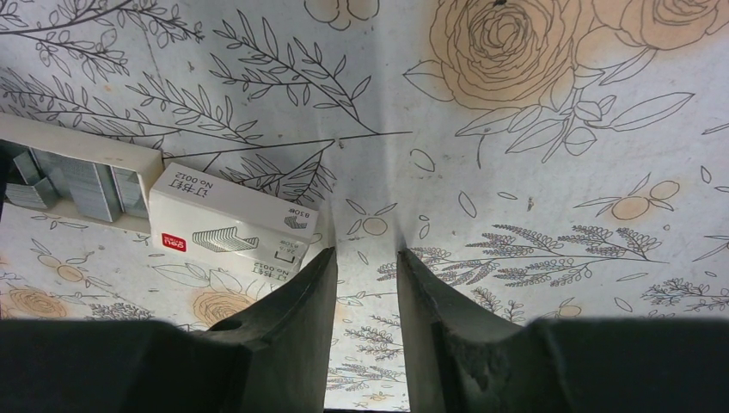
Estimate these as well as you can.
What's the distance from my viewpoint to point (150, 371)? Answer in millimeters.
31

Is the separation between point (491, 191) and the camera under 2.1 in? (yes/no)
No.

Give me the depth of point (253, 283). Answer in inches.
6.7

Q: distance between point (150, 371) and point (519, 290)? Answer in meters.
0.155

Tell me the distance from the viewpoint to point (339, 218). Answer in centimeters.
14.1

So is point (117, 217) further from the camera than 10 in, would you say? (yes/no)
No.

